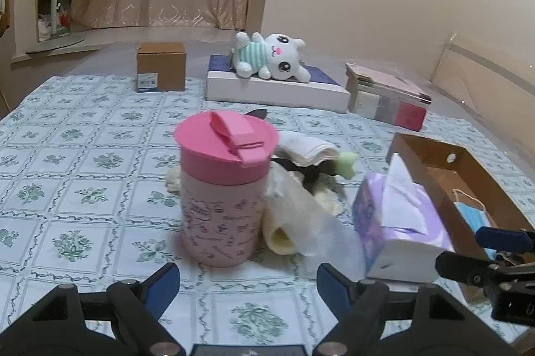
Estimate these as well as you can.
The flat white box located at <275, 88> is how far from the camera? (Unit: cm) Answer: Depth: 64 cm.
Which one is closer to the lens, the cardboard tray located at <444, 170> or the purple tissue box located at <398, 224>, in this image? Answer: The purple tissue box is closer.
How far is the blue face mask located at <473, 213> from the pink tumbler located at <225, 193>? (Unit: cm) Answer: 48 cm
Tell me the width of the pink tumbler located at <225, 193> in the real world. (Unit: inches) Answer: Approximately 3 in.
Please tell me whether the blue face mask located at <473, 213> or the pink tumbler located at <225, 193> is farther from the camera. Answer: It's the blue face mask.
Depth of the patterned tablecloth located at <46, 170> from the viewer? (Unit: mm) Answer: The patterned tablecloth located at <46, 170> sits about 361 mm away.
